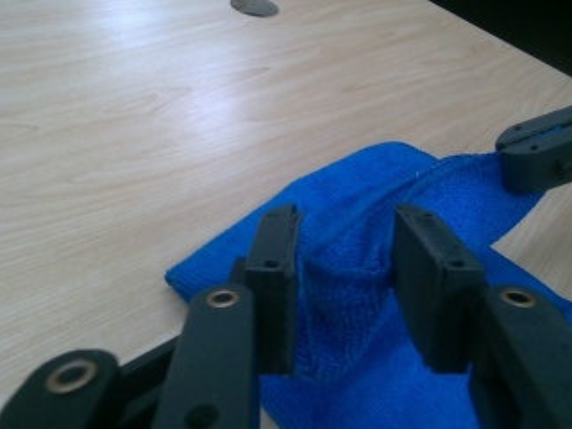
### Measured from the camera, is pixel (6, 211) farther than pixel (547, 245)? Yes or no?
No.

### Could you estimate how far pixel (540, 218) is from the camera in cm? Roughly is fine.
That's 25 cm.

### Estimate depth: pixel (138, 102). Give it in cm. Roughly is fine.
The camera is 26 cm from pixel (138, 102).

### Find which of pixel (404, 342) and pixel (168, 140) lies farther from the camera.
That's pixel (168, 140).

